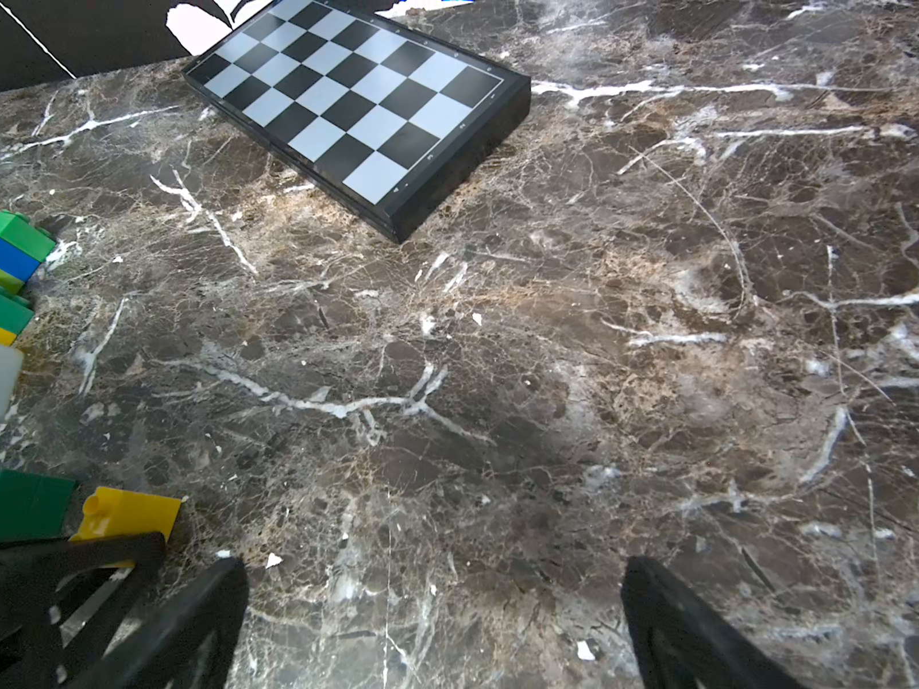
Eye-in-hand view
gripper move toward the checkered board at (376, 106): left: 1.6in; up: 4.4in; forward: 10.5in
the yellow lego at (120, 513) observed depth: 7.2in
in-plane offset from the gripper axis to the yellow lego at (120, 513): left: 5.8in; down: 2.2in
